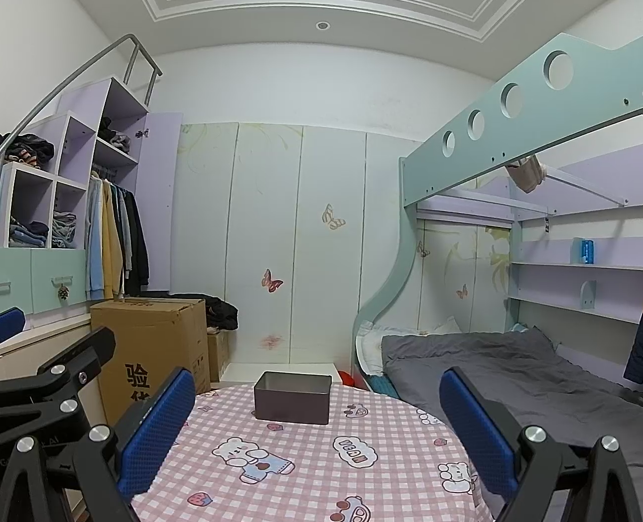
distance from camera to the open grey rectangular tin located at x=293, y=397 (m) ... 0.52
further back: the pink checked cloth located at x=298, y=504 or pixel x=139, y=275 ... pixel x=139, y=275
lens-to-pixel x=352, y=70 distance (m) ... 1.84
